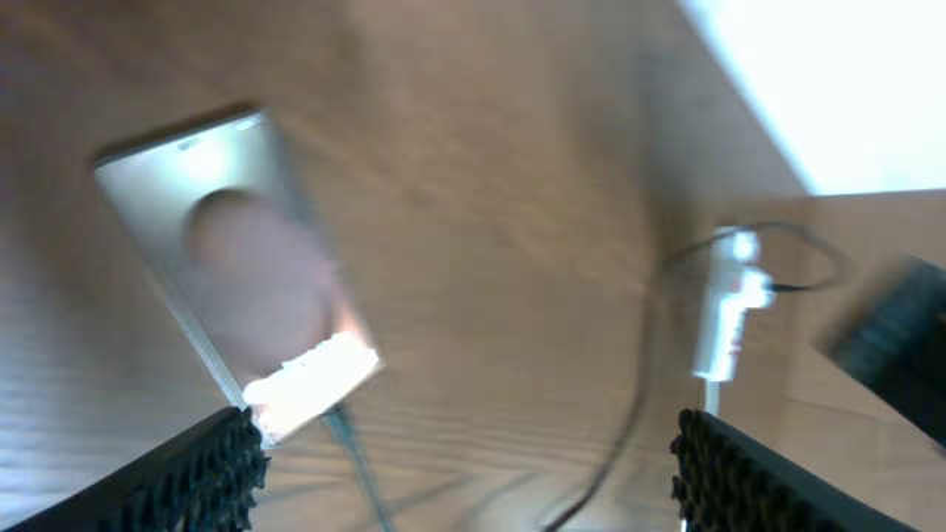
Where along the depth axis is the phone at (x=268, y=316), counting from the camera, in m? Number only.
0.25

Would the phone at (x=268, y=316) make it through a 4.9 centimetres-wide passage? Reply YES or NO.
NO.

